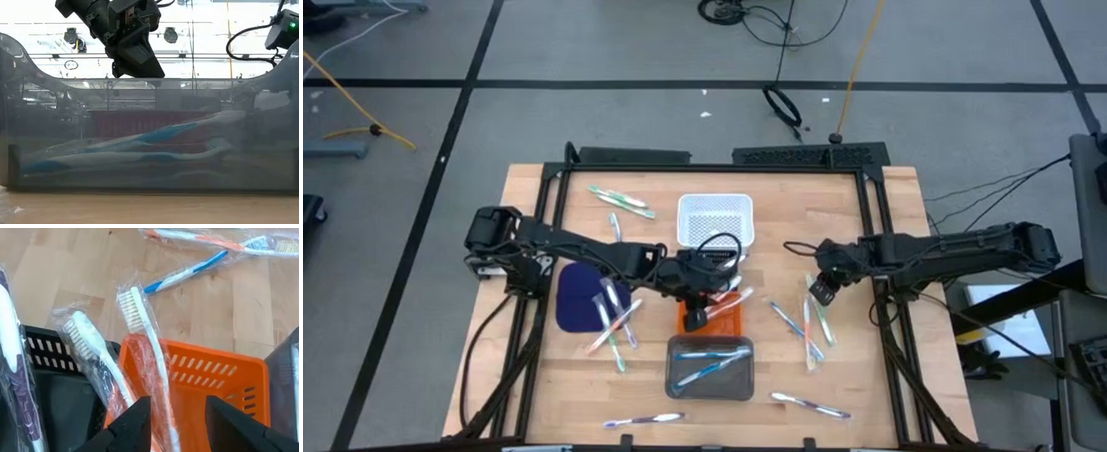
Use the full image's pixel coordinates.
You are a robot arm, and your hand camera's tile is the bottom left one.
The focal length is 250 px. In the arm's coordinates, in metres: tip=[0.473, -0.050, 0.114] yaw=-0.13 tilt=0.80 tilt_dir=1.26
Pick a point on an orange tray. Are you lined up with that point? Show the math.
Orange tray: pixel (228, 374)
Where the gripper would land, going straight down: (143, 438)
Offset right in the image: about 0.066 m
Offset up in the image: about 0.048 m
Image right, in the arm's axes = (cos(yaw), sin(yaw)) = (cos(-0.13), sin(-0.13)) = (0.992, -0.130)
Image up, in the arm's axes = (-sin(yaw), cos(yaw)) = (0.130, 0.992)
Move = offset right * image right + offset up * image up = 0.066 * (0.992, -0.130) + 0.048 * (0.130, 0.992) = (0.072, 0.039) m
Goal = tip + move = (0.473, -0.050) + (0.072, 0.039) = (0.545, -0.011) m
Distance to move = sqrt(0.072^2 + 0.039^2) = 0.082 m
Lined up (within 0.02 m)? 0.082 >= 0.02, so no
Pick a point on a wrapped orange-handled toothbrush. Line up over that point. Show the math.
Wrapped orange-handled toothbrush: pixel (146, 352)
Where the gripper would land, going straight down: (143, 438)
Offset right in the image: about -0.007 m
Offset up in the image: about 0.051 m
Image right, in the arm's axes = (cos(yaw), sin(yaw)) = (cos(-0.13), sin(-0.13)) = (0.992, -0.130)
Image up, in the arm's axes = (-sin(yaw), cos(yaw)) = (0.130, 0.992)
Move = offset right * image right + offset up * image up = -0.007 * (0.992, -0.130) + 0.051 * (0.130, 0.992) = (0.000, 0.052) m
Goal = tip + move = (0.473, -0.050) + (0.000, 0.052) = (0.473, 0.002) m
Distance to move = sqrt(0.000^2 + 0.052^2) = 0.052 m
Already lined up (within 0.02 m)? 0.052 >= 0.02, so no
